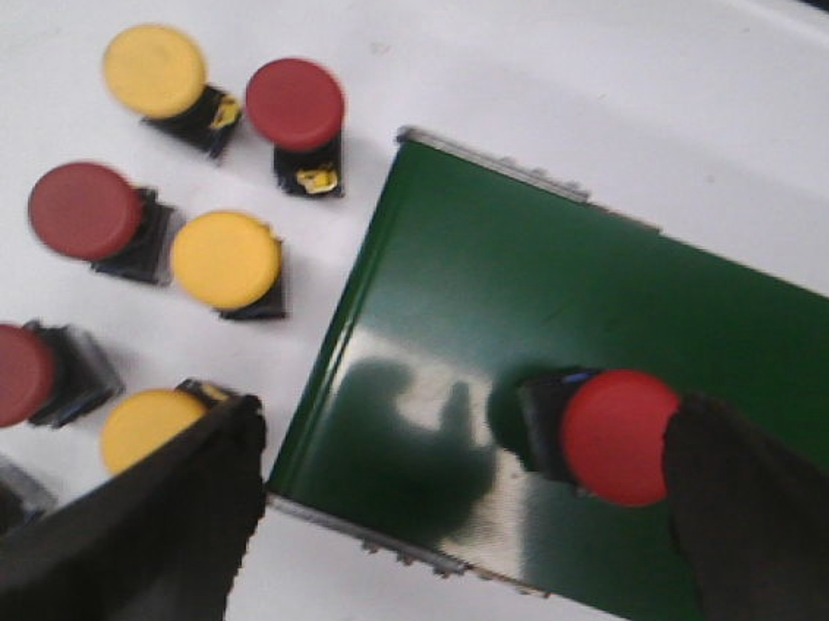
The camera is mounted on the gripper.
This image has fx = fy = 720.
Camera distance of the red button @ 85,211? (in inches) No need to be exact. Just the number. 10
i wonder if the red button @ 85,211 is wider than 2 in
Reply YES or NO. NO.
